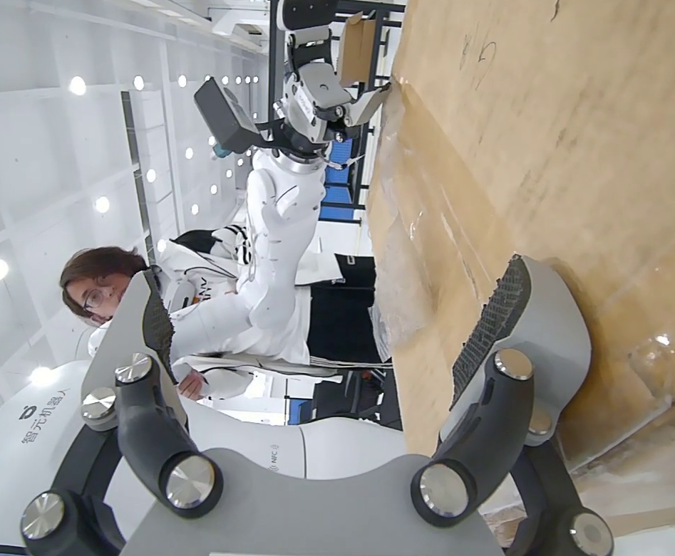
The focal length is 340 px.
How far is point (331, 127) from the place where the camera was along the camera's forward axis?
339 mm

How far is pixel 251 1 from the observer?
549.7 cm

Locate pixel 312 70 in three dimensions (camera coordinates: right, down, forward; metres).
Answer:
(-0.029, -0.207, 0.324)

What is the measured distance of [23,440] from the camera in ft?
1.155

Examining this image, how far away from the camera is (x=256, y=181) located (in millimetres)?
454

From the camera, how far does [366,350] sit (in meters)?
0.944

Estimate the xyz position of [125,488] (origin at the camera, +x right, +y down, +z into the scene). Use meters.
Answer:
(-0.230, 0.227, 0.363)

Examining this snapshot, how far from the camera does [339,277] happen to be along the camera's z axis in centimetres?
93.9

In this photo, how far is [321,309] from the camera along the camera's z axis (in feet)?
3.063

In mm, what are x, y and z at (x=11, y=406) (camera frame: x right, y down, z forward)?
(-394, 157, 389)

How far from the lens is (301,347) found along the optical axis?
90.0 centimetres

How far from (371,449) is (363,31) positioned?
1.267 metres

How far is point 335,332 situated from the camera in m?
0.936
